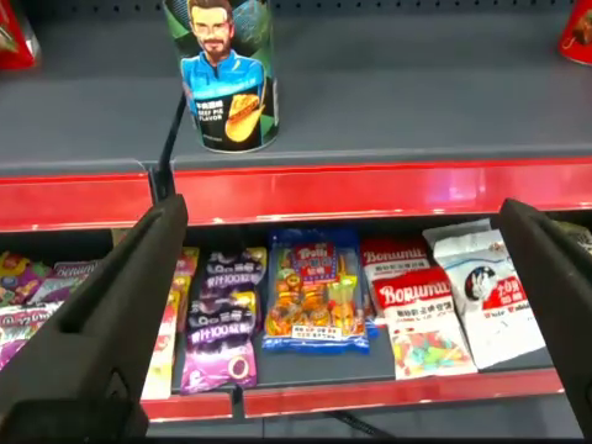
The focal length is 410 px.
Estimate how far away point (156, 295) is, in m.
0.104
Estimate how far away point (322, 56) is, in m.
0.413
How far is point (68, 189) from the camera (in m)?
0.287
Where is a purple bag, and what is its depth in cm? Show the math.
Pixel: (223, 316)
Opposite edges: (187, 318), (255, 324)
Size in pixels = √((255 - 187)² + (324 - 318)²) = 68 px
Actual size ≈ 10.8 cm
Distance = focal length × actual size / size in pixels = 410 × 10.8 / 68 = 65.1 cm
